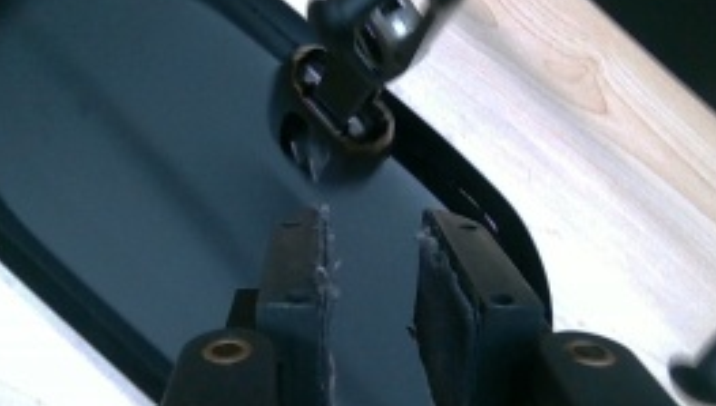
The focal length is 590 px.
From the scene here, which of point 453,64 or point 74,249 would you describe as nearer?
point 74,249

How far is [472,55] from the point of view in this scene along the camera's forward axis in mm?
288

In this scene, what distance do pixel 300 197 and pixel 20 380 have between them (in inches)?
5.67

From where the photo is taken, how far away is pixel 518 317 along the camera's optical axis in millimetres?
75

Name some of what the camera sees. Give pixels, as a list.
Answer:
- metal clasp [349, 91]

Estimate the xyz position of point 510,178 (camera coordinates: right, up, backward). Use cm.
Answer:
(7.0, 1.1, -27.9)

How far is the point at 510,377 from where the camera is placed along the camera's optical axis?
0.249 ft

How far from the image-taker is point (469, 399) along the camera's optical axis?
0.077 m

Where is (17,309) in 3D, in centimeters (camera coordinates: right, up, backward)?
(-14.8, -4.6, -24.6)

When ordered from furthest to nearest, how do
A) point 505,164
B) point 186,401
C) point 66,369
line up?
point 505,164, point 66,369, point 186,401

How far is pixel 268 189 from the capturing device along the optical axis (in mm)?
264

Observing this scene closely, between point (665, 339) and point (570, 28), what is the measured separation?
0.153m

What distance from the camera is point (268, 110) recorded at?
0.883 ft

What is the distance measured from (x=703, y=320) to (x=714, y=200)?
5.7cm

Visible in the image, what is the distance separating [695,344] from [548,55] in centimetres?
15.1

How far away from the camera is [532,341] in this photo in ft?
0.247

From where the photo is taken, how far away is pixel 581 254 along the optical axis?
277mm

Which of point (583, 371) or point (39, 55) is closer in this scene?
point (583, 371)
